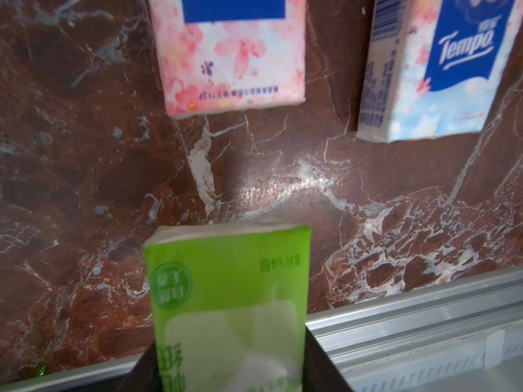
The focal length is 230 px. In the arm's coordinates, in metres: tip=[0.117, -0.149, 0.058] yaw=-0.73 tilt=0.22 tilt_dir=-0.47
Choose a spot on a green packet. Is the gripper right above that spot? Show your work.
Green packet: pixel (227, 283)
Where the gripper would land: (217, 258)
Error right in the picture ≈ -0.005 m (as if seen from straight overhead; perspective puts the point's pixel right of the landing spot)
Error up in the picture ≈ 0.037 m (as if seen from straight overhead; perspective puts the point's pixel below the landing spot)
Picture right, in the arm's axes = (cos(yaw), sin(yaw)) = (cos(-0.73), sin(-0.73)) = (0.745, -0.667)
Picture up, in the arm's axes = (-sin(yaw), cos(yaw)) = (0.667, 0.745)
Move = error right × picture right + error up × picture up = -0.005 × (0.745, -0.667) + 0.037 × (0.667, 0.745) = (0.021, 0.031) m
Target = tip + move = (0.117, -0.149) + (0.021, 0.031) = (0.138, -0.118) m
Length of the move = √(0.021² + 0.031²) = 0.037 m
Lined up (within 0.02 m)? 0.037 ≥ 0.02, so no
